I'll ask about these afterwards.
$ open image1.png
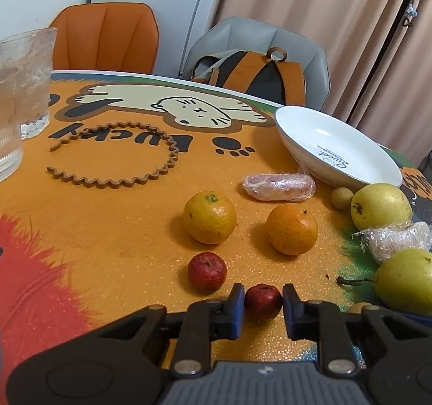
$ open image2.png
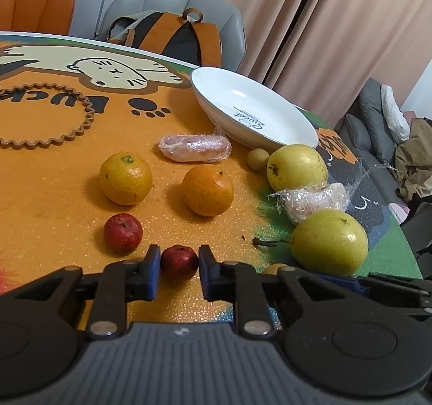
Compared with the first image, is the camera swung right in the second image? yes
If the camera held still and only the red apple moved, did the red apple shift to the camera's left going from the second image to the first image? no
